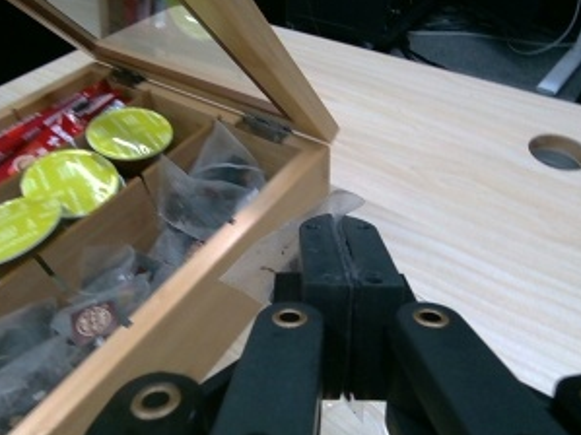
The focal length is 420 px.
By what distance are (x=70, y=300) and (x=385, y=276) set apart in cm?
20.0

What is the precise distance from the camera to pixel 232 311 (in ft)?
0.77

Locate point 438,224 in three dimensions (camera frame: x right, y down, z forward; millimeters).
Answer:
(109, 5, 309)

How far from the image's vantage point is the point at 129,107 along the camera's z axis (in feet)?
0.98

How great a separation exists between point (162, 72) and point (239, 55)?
0.14 metres

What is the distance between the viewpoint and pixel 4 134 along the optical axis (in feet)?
0.90

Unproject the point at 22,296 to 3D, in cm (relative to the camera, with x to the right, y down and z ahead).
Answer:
(-13.3, 3.9, 21.0)

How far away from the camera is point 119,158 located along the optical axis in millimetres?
264

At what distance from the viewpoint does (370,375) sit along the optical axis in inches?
3.12

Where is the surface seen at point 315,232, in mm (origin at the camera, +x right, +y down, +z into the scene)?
(6, 3, 97)

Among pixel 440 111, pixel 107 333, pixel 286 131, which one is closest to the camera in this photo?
pixel 107 333

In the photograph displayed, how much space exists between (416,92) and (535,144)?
0.413 feet

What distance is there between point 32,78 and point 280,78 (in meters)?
0.43

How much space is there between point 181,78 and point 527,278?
267 mm

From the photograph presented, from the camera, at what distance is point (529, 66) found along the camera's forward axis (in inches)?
66.46

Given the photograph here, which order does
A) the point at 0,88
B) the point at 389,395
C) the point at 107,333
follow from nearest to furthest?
the point at 389,395 < the point at 107,333 < the point at 0,88

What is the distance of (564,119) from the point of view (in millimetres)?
390

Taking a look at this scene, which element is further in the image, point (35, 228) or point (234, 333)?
point (234, 333)

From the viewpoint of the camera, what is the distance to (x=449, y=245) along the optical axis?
11.61 inches

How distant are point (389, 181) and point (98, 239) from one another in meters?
0.22

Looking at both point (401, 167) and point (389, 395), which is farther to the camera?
point (401, 167)

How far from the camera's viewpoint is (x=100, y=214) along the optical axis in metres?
0.23

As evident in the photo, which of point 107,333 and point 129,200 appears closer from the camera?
point 107,333
